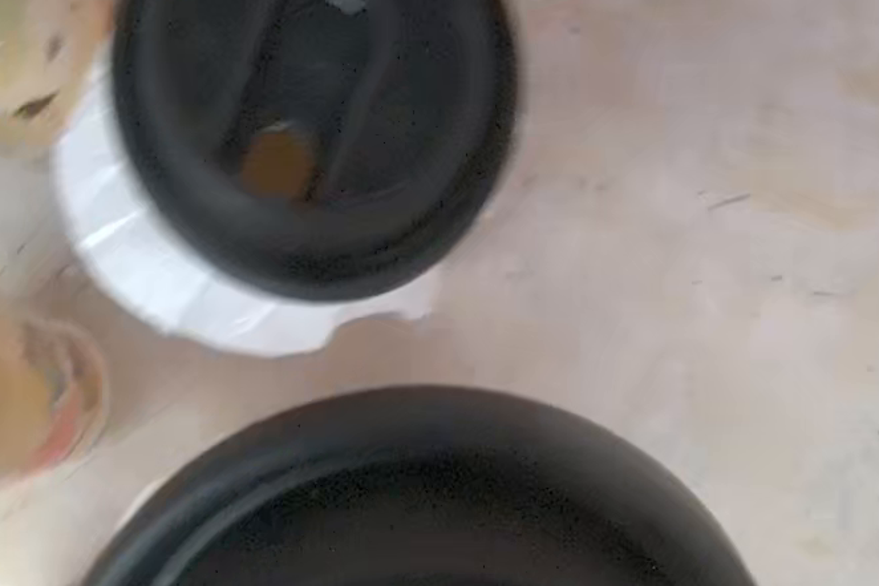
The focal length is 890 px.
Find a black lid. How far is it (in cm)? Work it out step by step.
Location: (318, 45)
Opposite edges: (113, 79), (517, 79)
Size in the image = 517 − 113 = 404 px
Physical size ≈ 8.4 cm
Distance from the camera = focal length × physical size ÷ size in the image = 890 × 8.4 ÷ 404 = 18.5 cm
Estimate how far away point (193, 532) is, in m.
0.10
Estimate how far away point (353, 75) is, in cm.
18.3
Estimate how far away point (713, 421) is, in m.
0.37
